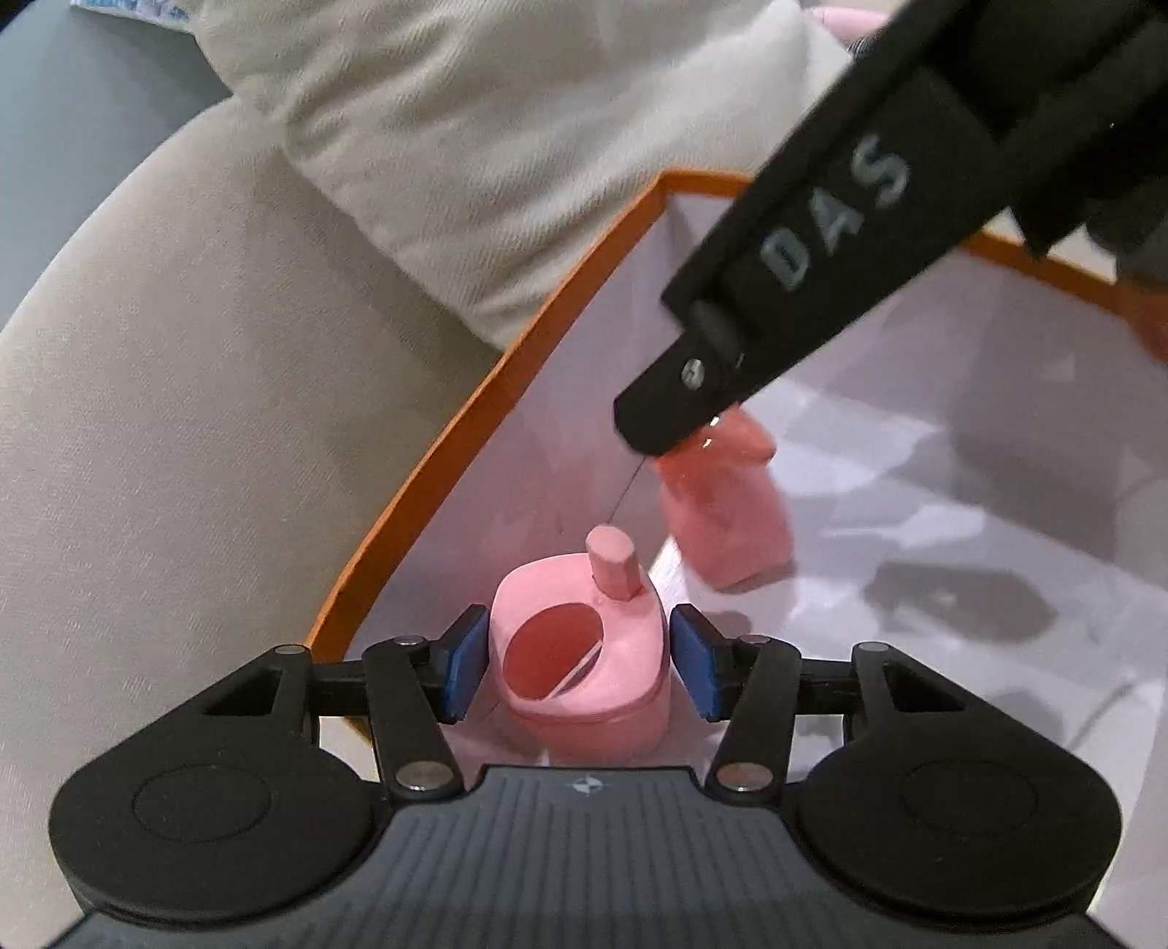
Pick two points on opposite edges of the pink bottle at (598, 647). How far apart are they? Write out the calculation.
Actual size ~ 4.4 cm
Opposite edges: (496, 680), (665, 627)
Apparent size = sqrt((665 - 496)**2 + (680 - 627)**2) = 177 px
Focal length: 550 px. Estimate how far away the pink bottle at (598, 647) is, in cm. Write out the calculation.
Depth = focal length * actual size / apparent size = 550 * 4.4 / 177 = 13.7 cm
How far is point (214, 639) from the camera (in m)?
0.228
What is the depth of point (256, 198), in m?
0.223
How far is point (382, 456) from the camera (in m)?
0.287
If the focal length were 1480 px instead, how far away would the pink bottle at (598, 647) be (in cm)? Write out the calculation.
Depth = focal length * actual size / apparent size = 1480 * 4.4 / 177 = 36.8 cm
